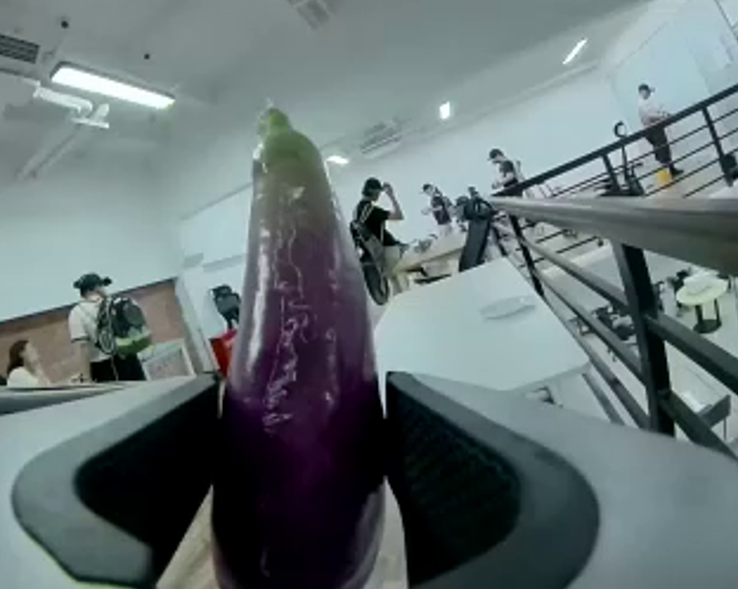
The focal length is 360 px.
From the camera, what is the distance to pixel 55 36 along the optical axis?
158.5 centimetres

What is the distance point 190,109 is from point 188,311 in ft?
8.467

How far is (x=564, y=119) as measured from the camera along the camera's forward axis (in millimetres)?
6624

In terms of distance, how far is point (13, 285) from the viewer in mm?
2269

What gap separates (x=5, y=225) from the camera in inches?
87.33

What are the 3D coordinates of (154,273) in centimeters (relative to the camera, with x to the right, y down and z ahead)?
(-255.6, -16.5, 385.2)

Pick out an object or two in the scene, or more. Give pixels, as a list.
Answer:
- eggplant (301,389)

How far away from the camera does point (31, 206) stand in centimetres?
245.5

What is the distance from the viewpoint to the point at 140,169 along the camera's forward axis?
12.404ft

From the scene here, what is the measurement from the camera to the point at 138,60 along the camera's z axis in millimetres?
2381

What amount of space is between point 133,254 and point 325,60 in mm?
3110

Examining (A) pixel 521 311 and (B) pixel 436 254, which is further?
(B) pixel 436 254

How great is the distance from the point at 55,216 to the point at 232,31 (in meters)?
2.618

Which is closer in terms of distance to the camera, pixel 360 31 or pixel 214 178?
pixel 360 31

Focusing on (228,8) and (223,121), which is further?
(223,121)

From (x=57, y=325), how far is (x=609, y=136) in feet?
31.248

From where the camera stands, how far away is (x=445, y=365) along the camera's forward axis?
93.1cm

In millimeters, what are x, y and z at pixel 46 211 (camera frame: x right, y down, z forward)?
(-3156, -655, 2602)
